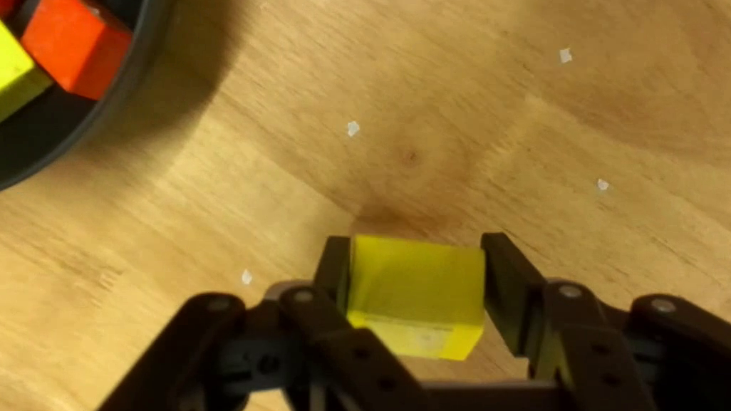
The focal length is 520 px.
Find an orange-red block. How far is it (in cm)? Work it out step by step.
Position in the image: (76, 43)
Opposite edges: (52, 79), (93, 9)
Size in pixels = √((93 − 52)² + (79 − 9)²) = 81 px
Physical size ≈ 2.8 cm
Depth = focal length × physical size / size in pixels = 520 × 2.8 / 81 = 18.0 cm
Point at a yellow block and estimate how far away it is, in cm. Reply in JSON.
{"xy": [421, 285], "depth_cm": 15.8}
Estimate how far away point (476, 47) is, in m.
0.194
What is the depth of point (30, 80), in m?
0.191
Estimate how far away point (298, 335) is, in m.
0.108
